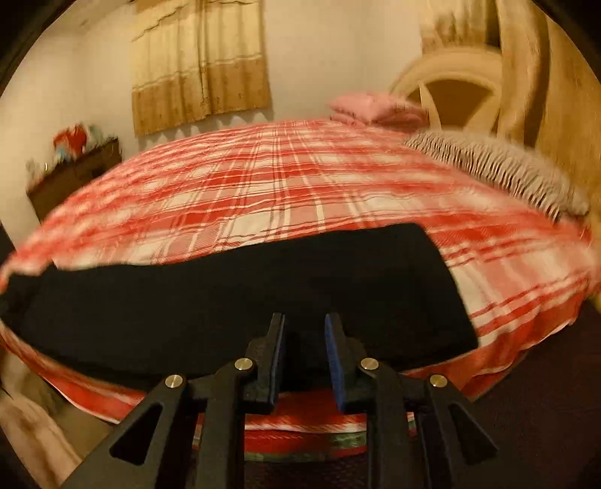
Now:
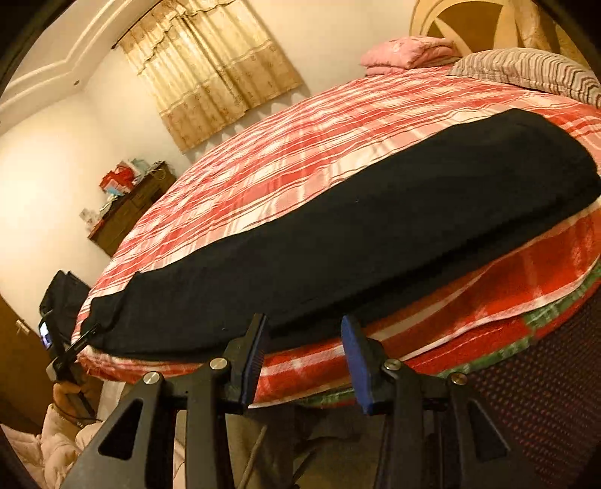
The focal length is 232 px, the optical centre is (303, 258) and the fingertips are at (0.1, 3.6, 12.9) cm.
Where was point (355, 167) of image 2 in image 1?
[244, 233]
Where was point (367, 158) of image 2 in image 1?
[259, 227]
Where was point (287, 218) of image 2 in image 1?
[170, 270]
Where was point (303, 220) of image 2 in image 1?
[178, 280]
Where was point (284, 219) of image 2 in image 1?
[168, 268]
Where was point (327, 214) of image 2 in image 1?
[194, 286]
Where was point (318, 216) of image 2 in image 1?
[189, 283]
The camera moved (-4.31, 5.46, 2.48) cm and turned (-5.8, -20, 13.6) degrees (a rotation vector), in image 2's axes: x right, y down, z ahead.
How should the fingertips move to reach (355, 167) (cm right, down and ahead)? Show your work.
Same point in image 1: (244, 233)
Lens distortion: too large to triangulate
Depth by eye ≈ 26.9 cm
Right of the camera ≈ 6.5 cm
Down from the camera ≈ -11.5 cm
Offset = (right, down, depth) − fingertips = (6.5, -11.5, 26.9) − (0.1, 3.6, 12.9) = (6.4, -15.1, 14.0) cm
Between the fingers? no
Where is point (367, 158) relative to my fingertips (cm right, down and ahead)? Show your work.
Same point in image 1: (259, 227)
Lens distortion: too large to triangulate
Depth by eye ≈ 27.0 cm
Right of the camera ≈ 8.4 cm
Down from the camera ≈ -12.8 cm
Offset = (right, down, depth) − fingertips = (8.4, -12.8, 27.0) − (0.1, 3.6, 12.9) = (8.3, -16.4, 14.1) cm
Between the fingers? no
